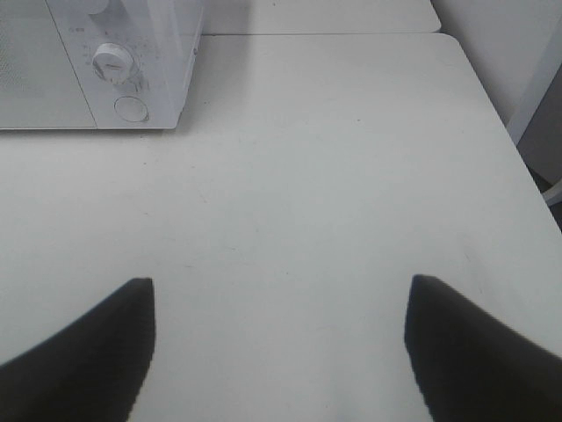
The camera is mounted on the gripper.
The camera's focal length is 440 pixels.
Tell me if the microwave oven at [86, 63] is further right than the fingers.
no
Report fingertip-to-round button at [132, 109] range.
It's 0.432 metres.
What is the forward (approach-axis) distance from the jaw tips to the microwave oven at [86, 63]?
About 0.376 metres.
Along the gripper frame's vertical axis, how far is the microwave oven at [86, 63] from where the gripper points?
Nudge it 0.035 metres up.
